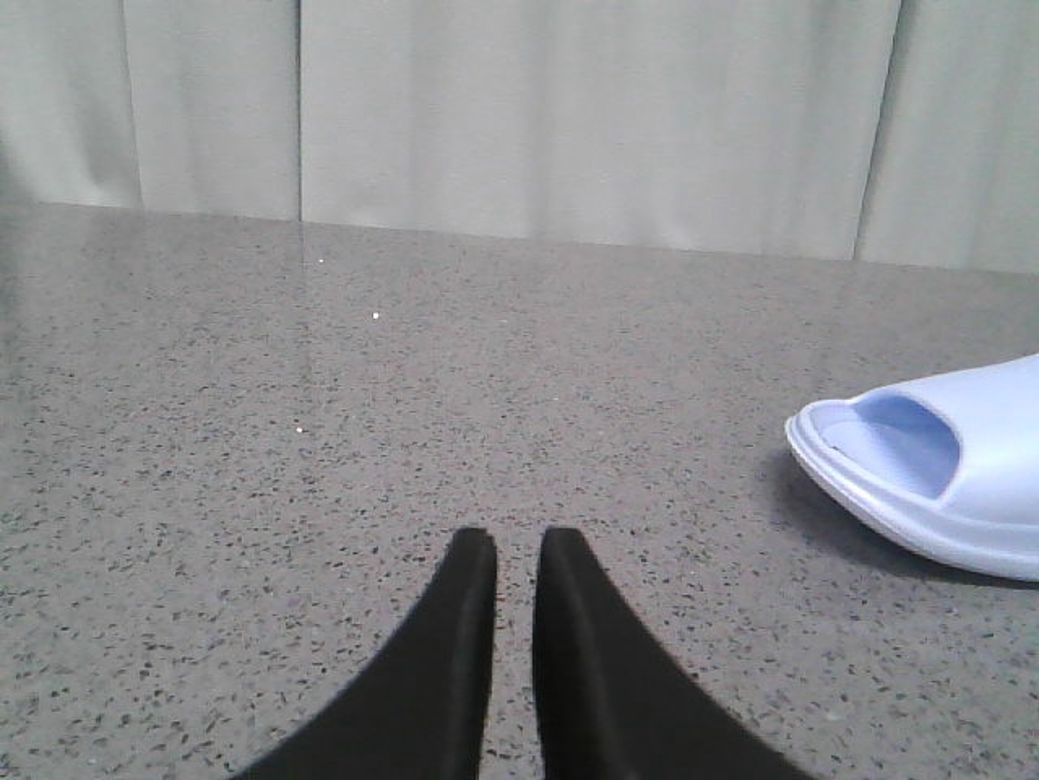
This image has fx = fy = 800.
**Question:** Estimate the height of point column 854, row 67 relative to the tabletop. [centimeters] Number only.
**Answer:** 14.1

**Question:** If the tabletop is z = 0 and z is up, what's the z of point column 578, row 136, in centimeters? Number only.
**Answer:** 7.8

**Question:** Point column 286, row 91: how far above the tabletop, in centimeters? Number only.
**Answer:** 9.4

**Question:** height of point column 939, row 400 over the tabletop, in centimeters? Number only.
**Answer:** 4.6

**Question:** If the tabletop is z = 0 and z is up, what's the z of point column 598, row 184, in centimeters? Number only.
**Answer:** 4.3

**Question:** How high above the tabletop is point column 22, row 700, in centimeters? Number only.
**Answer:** 0.0

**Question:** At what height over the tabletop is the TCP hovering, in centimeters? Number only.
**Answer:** 8.7

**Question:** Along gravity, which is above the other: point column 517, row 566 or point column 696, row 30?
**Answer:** point column 696, row 30

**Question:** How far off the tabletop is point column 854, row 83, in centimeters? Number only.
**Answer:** 13.0

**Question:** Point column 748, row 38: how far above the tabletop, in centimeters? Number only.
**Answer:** 15.4

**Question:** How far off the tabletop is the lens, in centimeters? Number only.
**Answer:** 16.4

